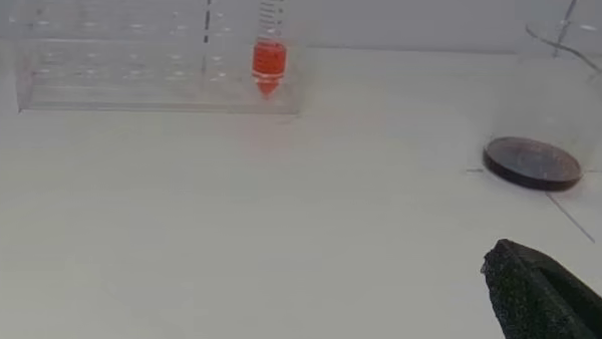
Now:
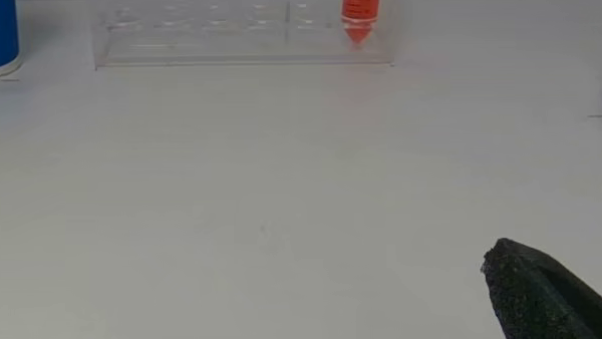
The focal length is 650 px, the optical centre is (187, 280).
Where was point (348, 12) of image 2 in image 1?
[258, 68]
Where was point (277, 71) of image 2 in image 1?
[193, 120]
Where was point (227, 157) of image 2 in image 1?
[144, 203]
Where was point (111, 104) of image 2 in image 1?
[35, 148]
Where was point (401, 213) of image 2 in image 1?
[302, 258]
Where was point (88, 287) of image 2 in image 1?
[12, 329]
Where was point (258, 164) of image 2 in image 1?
[173, 211]
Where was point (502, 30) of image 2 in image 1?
[395, 87]
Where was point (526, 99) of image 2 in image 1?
[414, 153]
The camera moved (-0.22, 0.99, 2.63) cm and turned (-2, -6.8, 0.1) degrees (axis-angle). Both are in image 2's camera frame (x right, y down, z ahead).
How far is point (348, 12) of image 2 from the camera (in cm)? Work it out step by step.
Same point in image 1: (258, 68)
Lens distortion: small
Without the rotation = (258, 68) rotated by (2, 6.8, -0.1) degrees = (338, 38)
Disparity in y = 38 - 12 = 26 px
Pixels from centre = 38 - 280 = -242 px
Depth = (focal length * move down - pixels from centre * move ahead) / disparity = (650 * 0.99 - (-242) * 2.63) / 26 = (643.5 - (-636.46)) / 26 = 1279.96 / 26 = 49.2 cm
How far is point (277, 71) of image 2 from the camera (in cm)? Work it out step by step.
Same point in image 1: (193, 120)
Lens distortion: small
Without the rotation = (193, 120) rotated by (2, 6.8, -0.1) degrees = (271, 94)
Disparity in y = 94 - 71 = 23 px
Pixels from centre = 94 - 280 = -186 px
Depth = (focal length * move down - pixels from centre * move ahead) / disparity = (650 * 0.99 - (-186) * 2.63) / 23 = (643.5 - (-489.18)) / 23 = 1132.68 / 23 = 49.2 cm
